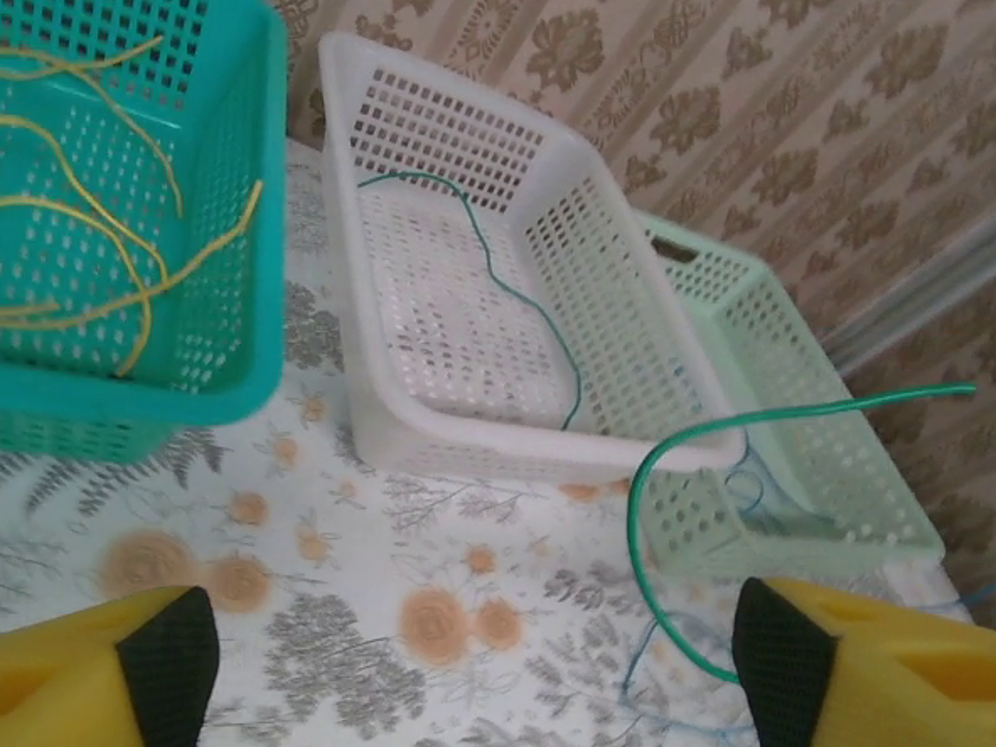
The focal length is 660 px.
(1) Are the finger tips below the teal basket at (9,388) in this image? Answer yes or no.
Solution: Yes
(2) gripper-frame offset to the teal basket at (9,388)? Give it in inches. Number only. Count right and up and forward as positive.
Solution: -5.8, -1.0, 4.6
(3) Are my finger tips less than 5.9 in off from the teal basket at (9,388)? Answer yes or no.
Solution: No
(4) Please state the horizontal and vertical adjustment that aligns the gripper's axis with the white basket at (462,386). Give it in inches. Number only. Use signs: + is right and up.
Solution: -0.1, -5.6
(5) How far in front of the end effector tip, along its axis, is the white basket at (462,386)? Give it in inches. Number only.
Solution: 13.7
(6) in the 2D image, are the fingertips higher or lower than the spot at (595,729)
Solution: Higher
